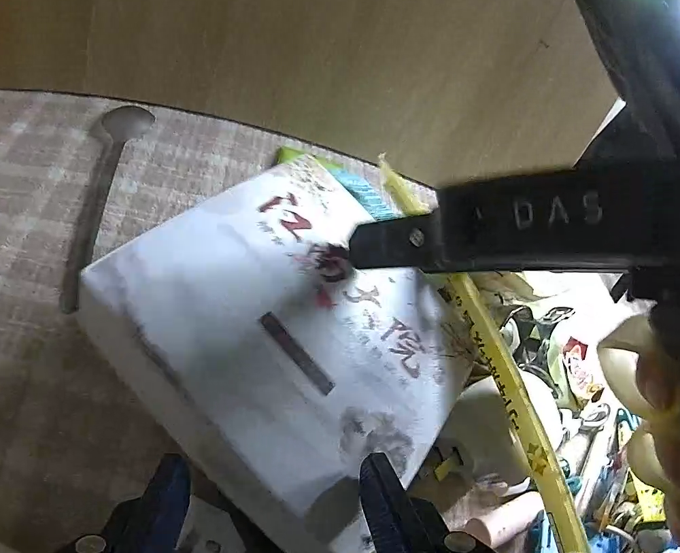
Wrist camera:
**Question:** If you measured straight from point column 339, row 159 to point column 574, row 70 with a ruler, what would you get? Reply in plain English.
**Answer:** Looks like 0.191 meters.

**Question:** What's the camera depth reading for point column 344, row 98? Reply in plain English.
**Answer:** I'd say 0.265 meters.

**Question:** Point column 574, row 70 — depth? Reply in plain English.
**Answer:** That's 0.241 meters.

**Question:** Does point column 152, row 106 or point column 34, row 281 sit farther from the camera? Reply in plain English.
**Answer:** It's point column 152, row 106.

